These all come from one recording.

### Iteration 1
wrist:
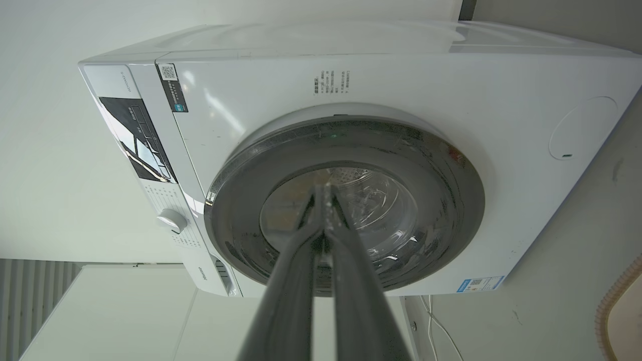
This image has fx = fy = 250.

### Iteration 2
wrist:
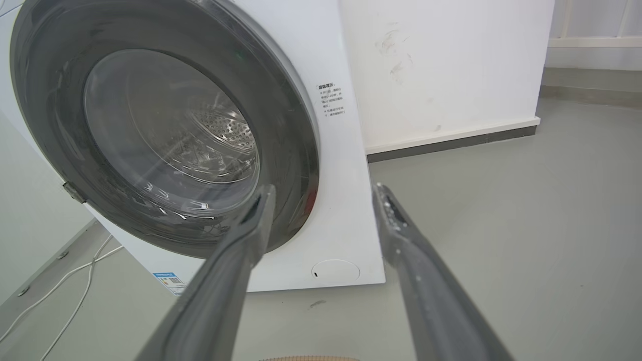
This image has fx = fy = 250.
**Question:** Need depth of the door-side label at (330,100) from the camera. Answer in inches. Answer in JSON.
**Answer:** {"value_in": 13.8}

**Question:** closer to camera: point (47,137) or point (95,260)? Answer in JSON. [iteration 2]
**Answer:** {"value": "point (47,137)"}

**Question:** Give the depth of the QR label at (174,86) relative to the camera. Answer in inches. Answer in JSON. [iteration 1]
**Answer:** {"value_in": 13.0}

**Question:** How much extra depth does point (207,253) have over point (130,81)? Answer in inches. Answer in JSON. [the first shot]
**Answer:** {"value_in": 9.6}

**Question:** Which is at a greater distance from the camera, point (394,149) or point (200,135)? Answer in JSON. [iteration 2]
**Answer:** {"value": "point (394,149)"}

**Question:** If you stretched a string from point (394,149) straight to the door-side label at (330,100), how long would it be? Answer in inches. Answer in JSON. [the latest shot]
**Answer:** {"value_in": 30.6}

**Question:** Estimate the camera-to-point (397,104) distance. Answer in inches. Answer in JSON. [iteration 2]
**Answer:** {"value_in": 37.5}

